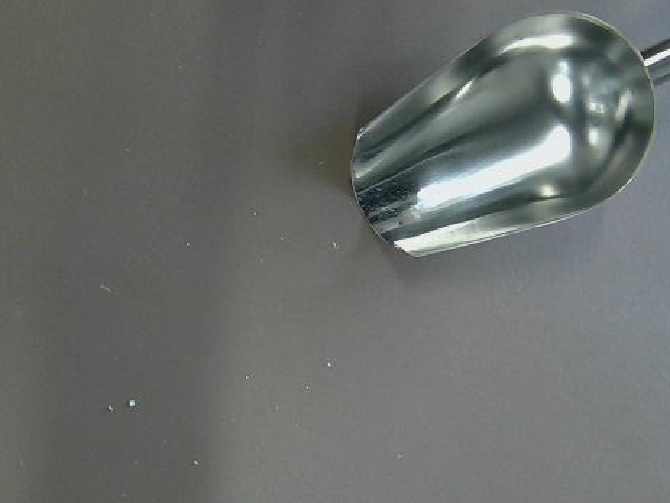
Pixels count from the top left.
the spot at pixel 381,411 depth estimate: 35.2 centimetres.
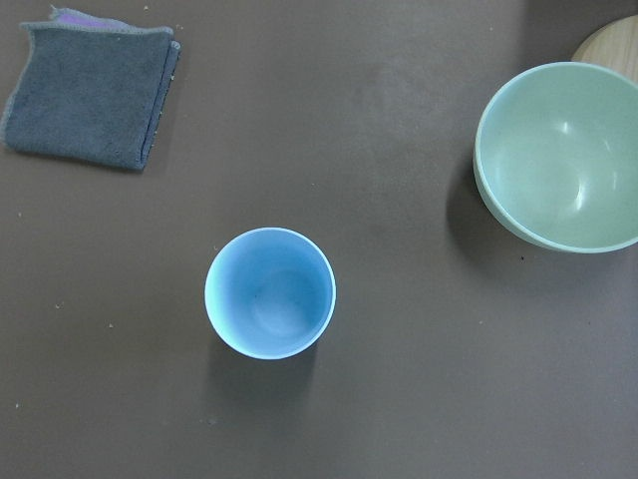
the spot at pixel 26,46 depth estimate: 40.5 centimetres.
